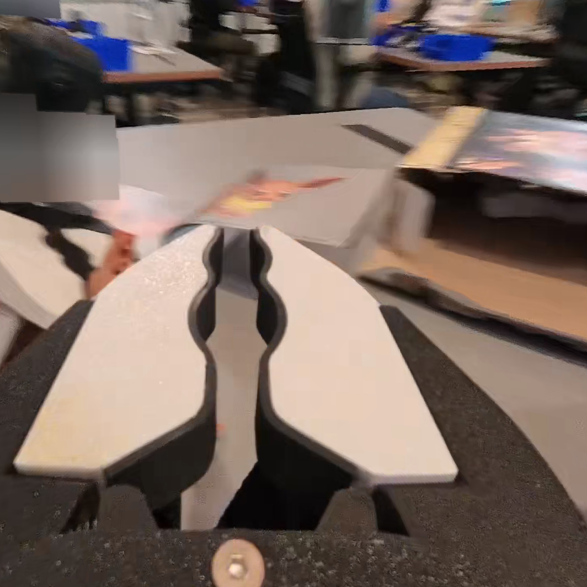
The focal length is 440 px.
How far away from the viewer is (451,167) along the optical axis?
0.391 m

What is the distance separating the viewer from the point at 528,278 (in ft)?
1.309

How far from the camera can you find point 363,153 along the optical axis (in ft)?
2.157

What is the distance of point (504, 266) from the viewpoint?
0.415 m

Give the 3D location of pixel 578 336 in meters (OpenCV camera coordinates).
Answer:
(0.178, 0.024, 0.313)

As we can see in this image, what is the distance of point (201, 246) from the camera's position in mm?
111

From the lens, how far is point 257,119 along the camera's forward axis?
76.6 cm

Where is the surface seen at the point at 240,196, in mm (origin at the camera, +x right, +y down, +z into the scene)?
(-46, -82, 355)

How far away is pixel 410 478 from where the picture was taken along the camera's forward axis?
0.226 feet

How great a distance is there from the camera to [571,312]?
365mm

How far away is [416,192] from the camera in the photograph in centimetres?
37.5

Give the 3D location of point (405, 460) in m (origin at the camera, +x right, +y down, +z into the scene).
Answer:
(0.016, 0.024, 0.071)
